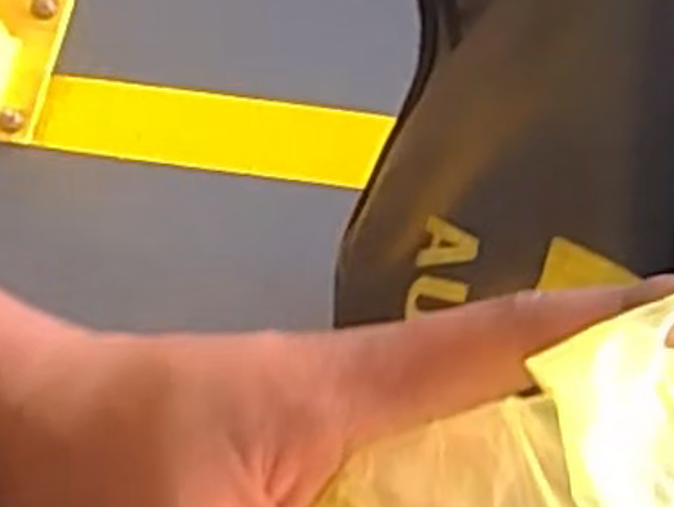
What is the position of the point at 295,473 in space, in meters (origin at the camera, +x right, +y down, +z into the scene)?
(-0.008, 0.046, 0.247)

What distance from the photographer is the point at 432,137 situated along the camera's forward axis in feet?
2.021

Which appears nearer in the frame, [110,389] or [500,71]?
[110,389]

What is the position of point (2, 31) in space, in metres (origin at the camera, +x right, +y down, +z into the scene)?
(-0.437, -0.295, 1.609)

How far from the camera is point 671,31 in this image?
509 mm

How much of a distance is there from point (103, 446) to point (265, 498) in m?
0.035

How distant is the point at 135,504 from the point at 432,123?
15.82 inches

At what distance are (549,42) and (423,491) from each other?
1.159 feet

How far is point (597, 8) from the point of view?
1.752 ft

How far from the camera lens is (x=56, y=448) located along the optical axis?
254 millimetres

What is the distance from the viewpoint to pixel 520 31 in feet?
1.866

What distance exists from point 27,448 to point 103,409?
0.70 inches

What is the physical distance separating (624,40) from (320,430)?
34.3 cm

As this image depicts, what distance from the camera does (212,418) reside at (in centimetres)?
24.5

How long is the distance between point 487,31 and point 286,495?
0.379 metres

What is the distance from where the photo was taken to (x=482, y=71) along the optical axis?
0.590 meters

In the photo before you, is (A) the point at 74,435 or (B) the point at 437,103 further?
(B) the point at 437,103

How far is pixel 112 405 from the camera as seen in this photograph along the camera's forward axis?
0.833 feet

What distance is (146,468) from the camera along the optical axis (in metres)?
0.244

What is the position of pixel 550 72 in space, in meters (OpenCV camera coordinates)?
(0.105, -0.089, 0.563)
